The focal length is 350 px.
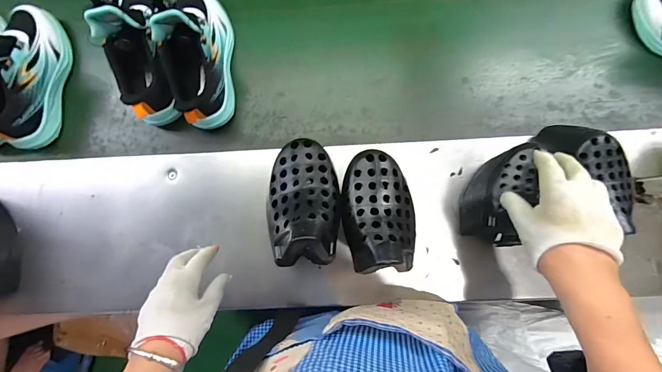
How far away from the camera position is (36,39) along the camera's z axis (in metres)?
0.541

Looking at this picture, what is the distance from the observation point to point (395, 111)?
1.819 ft

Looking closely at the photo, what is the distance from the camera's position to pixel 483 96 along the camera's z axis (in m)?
0.544

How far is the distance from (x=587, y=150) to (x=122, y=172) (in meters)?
0.634

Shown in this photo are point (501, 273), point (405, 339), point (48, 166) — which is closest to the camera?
point (405, 339)

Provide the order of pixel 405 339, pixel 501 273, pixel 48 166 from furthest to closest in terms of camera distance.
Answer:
pixel 48 166, pixel 501 273, pixel 405 339

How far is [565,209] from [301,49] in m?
0.441

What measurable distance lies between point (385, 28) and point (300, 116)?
20.0cm

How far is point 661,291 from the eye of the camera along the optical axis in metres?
0.483

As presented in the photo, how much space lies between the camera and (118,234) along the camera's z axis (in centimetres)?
53.7

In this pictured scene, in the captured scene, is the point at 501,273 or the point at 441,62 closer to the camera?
the point at 501,273

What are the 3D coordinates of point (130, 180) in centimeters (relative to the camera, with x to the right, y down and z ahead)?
(-30.9, -0.8, 53.9)

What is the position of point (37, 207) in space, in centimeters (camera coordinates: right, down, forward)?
(-45.9, 3.4, 54.5)

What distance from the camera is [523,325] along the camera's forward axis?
573 millimetres

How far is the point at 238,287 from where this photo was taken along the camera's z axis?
1.748 feet

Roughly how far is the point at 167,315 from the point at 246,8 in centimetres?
48.6

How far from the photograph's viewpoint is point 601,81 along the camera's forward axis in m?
0.542

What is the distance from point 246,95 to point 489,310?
55.0cm

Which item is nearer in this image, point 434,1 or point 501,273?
point 501,273

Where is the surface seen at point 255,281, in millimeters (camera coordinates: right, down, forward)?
(-117, 148, 543)

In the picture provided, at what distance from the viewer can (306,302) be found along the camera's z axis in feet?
1.798

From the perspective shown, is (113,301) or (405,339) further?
(113,301)

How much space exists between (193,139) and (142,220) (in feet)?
0.483
